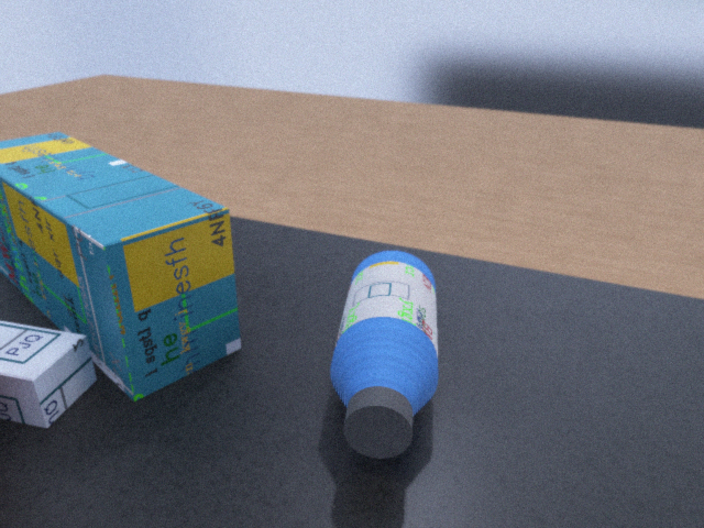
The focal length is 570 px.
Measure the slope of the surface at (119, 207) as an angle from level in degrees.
0

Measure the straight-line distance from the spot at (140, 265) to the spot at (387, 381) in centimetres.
13.1

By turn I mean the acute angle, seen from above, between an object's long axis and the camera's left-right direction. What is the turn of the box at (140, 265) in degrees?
44

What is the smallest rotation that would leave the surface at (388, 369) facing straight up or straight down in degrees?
30

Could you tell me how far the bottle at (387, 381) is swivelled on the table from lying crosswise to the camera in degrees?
83

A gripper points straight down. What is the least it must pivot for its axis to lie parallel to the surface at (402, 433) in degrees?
0

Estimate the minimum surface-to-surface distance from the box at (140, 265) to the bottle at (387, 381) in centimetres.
6.2

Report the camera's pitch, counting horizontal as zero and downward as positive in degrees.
27

